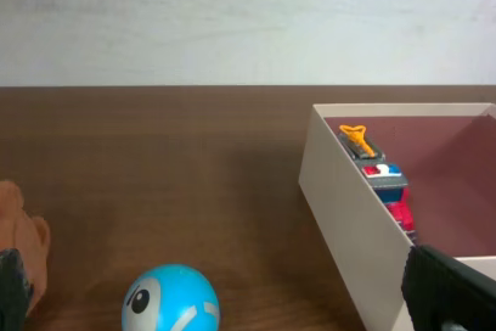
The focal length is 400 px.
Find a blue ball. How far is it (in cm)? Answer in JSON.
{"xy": [172, 302], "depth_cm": 21.9}
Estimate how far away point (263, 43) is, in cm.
60.5
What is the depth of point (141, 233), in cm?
34.3
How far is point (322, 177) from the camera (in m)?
0.349
